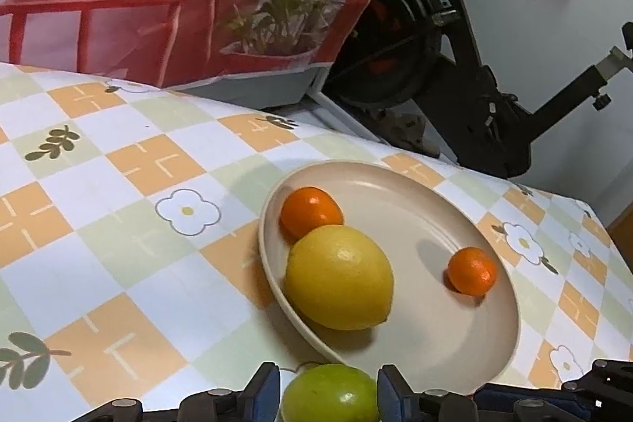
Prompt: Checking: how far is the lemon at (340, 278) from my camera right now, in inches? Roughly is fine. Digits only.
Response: 9

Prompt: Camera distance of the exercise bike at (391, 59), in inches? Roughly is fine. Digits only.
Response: 47

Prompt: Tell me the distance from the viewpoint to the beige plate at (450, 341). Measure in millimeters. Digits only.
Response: 287

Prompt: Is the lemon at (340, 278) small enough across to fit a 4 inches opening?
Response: yes

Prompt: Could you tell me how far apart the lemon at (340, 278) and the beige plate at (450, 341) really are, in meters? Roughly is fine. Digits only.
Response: 0.11

